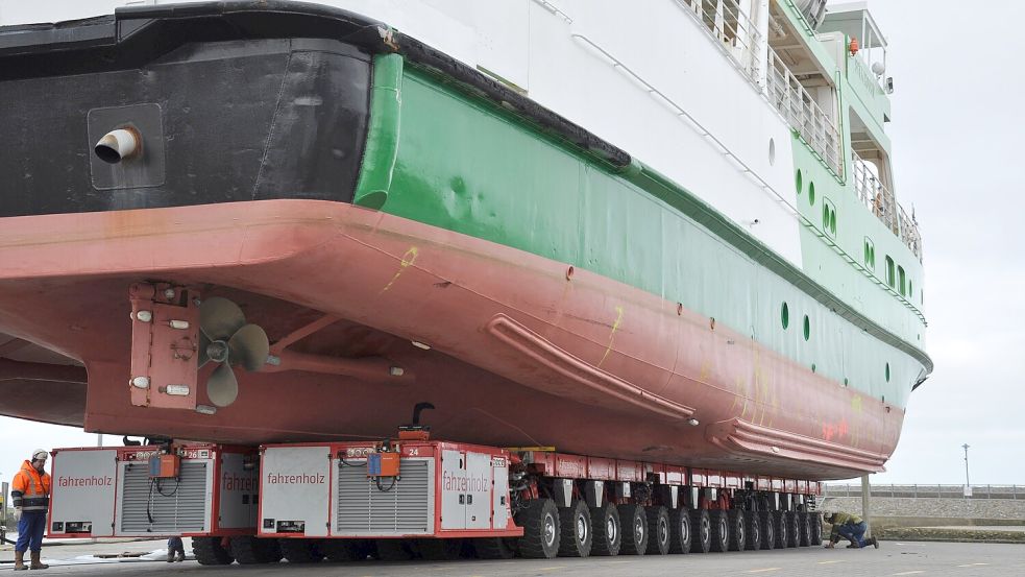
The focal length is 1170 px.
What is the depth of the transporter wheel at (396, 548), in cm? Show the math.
Opposite edges: (375, 551), (412, 551)
Actual size ≈ 36.5 cm
Apparent size = 412 - 375 = 37 px
Depth = focal length * actual size / apparent size = 1170 * 36.5 / 37 = 1154.2 cm
